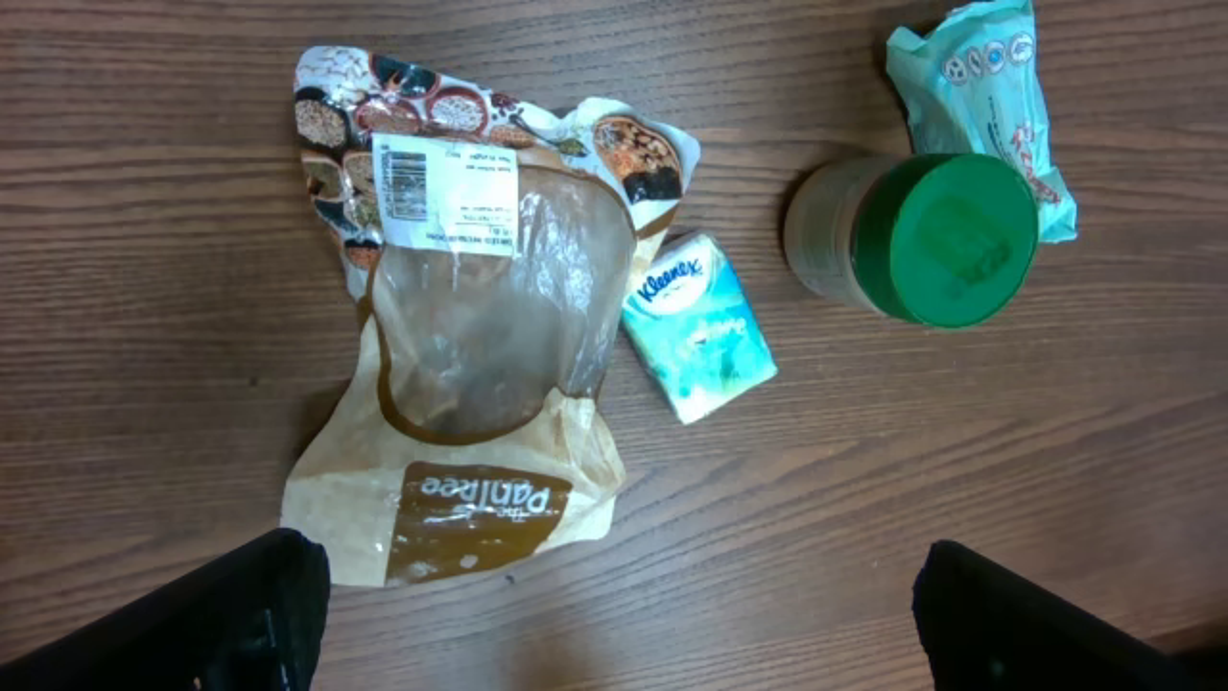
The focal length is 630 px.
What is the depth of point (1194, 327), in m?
0.382
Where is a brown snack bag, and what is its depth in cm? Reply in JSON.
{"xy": [495, 204], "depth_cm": 22.1}
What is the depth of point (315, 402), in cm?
27.5
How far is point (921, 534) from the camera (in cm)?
37.3
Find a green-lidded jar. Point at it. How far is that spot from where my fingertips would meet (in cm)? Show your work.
Where the fingertips would meet: pixel (611, 567), depth ≈ 9.5 cm
Green-lidded jar: pixel (910, 231), depth ≈ 22.7 cm
Forward = object depth − fingertip depth = 22.7 − 9.5 = 13.2 cm
Right of the fingertips ≈ 10.8 cm
Down from the fingertips ≈ -7.6 cm
Distance = √(forward² + right² + down²) = √(13.2² + 10.8² + (-7.6)²) = 18.7 cm
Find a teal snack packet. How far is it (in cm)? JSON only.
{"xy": [962, 70], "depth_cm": 27.8}
